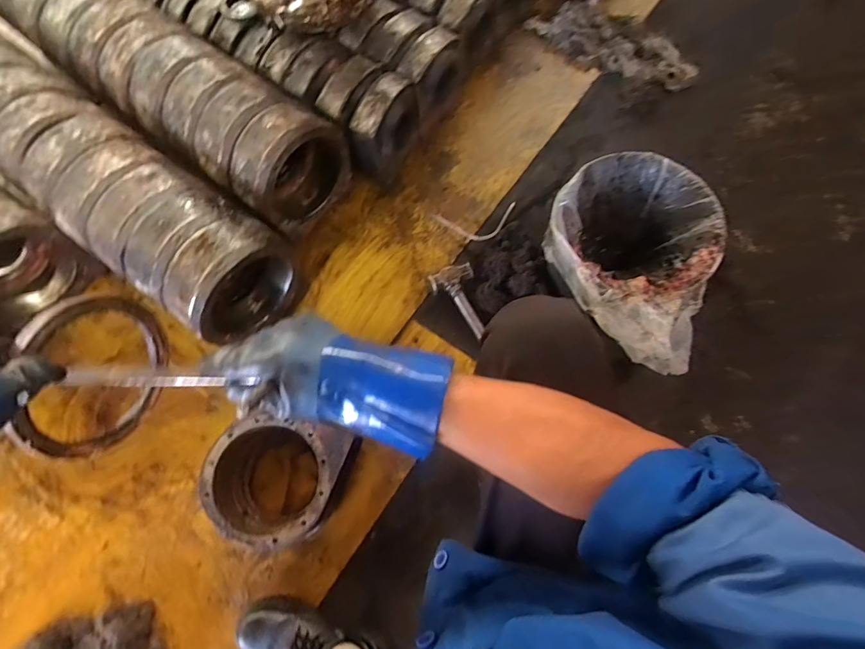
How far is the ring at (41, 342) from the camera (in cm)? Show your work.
Edges: (87, 294), (87, 455)
Actual size ~ 16.2 cm
Size in pixels = 455 - 294 = 161 px
Focal length ~ 440 px
Distance = focal length * actual size / size in pixels = 440 * 16.2 / 161 = 44.3 cm
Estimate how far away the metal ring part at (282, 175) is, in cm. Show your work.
Edges: (243, 129), (338, 197)
Actual size ~ 24.9 cm
Size in pixels = sqrt((338 - 243)**2 + (197 - 129)**2) = 117 px
Distance = focal length * actual size / size in pixels = 440 * 24.9 / 117 = 93.6 cm
